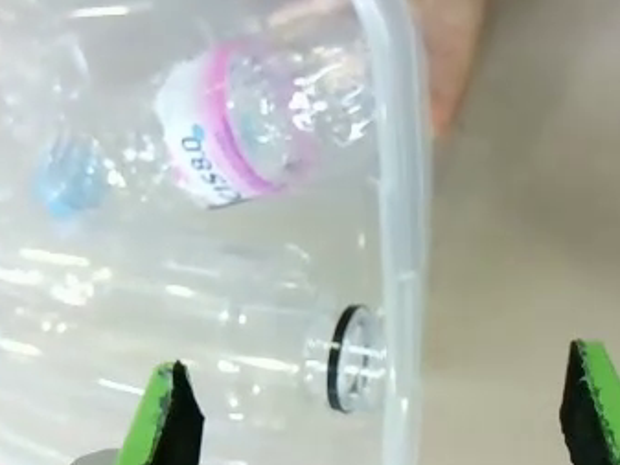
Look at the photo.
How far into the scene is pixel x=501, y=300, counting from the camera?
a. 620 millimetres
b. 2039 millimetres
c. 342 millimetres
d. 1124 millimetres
c. 342 millimetres
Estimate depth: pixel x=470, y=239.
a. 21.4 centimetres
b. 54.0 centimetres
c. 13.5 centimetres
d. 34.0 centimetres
d. 34.0 centimetres
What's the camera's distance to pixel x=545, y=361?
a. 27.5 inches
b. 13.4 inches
b. 13.4 inches
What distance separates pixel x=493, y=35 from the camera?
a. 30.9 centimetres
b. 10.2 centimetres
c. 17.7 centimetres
a. 30.9 centimetres
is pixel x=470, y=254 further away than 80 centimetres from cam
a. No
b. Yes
a. No
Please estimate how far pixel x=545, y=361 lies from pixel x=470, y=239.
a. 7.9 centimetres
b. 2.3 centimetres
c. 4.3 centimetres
a. 7.9 centimetres
